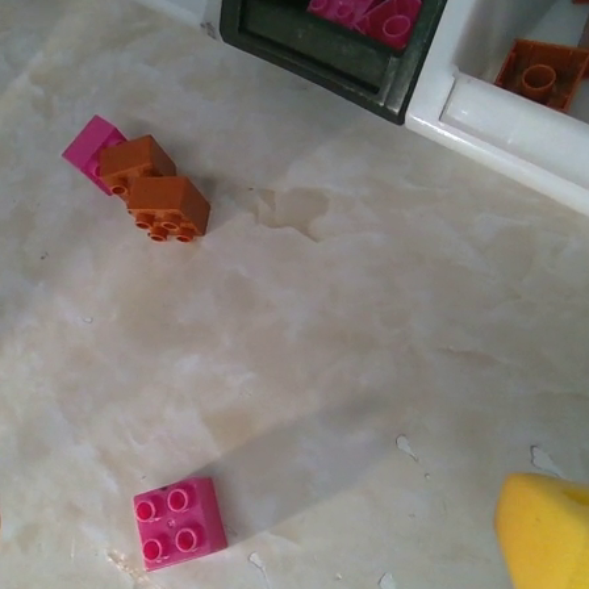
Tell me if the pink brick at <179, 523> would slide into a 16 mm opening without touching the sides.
no
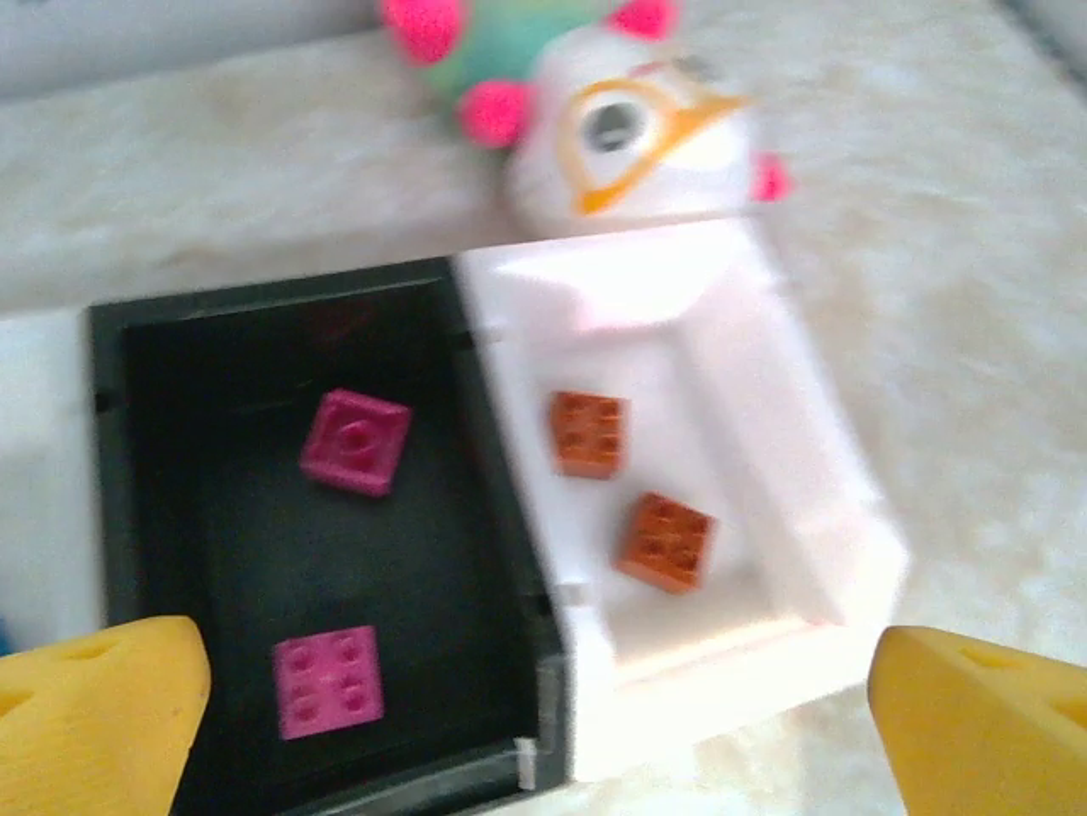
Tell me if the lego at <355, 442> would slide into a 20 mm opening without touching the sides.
no
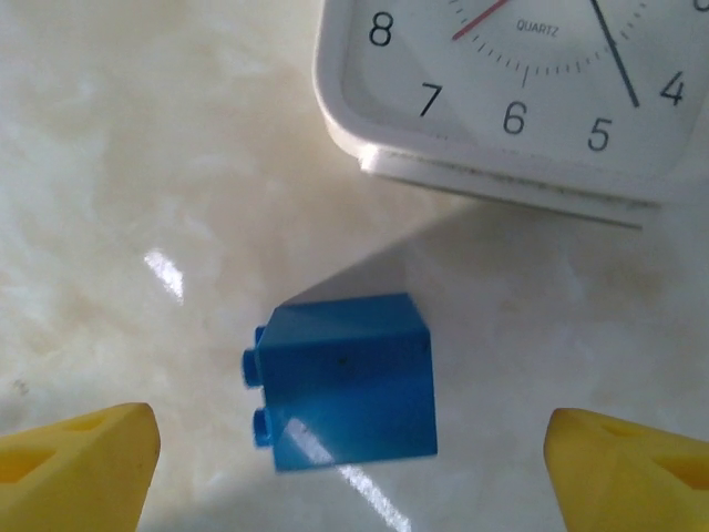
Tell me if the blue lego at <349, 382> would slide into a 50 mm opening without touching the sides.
yes
